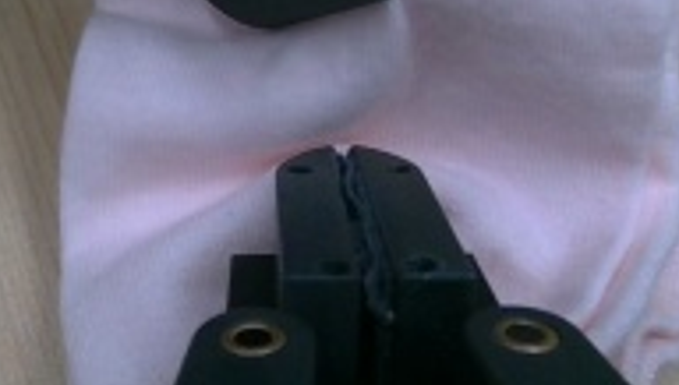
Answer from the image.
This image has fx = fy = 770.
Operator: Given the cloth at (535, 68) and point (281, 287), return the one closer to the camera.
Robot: Point (281, 287).
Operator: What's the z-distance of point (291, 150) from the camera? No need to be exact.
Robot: About 10 centimetres.
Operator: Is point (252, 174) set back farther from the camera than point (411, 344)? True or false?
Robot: True.
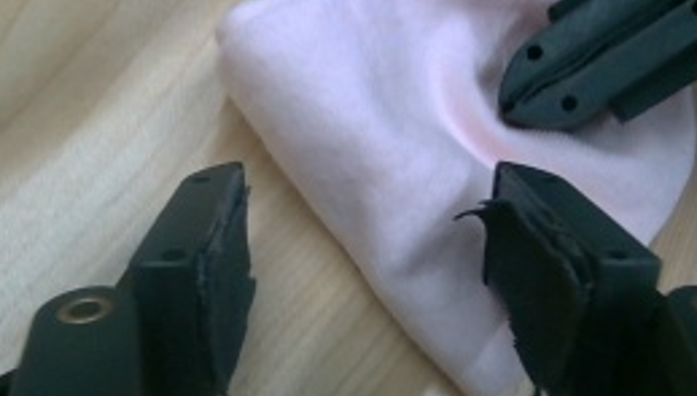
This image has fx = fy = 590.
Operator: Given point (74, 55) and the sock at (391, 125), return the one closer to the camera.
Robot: The sock at (391, 125).
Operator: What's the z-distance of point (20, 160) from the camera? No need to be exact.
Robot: About 11 centimetres.
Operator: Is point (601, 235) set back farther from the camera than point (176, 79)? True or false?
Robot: False.
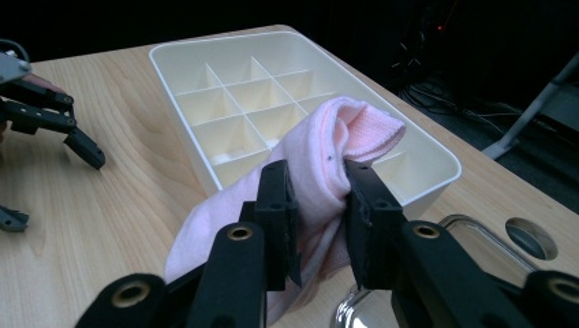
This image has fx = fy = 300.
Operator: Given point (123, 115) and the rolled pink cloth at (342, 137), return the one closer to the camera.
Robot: The rolled pink cloth at (342, 137).
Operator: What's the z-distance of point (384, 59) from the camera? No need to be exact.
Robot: About 145 centimetres.
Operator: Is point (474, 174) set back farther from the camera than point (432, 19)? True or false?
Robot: False.
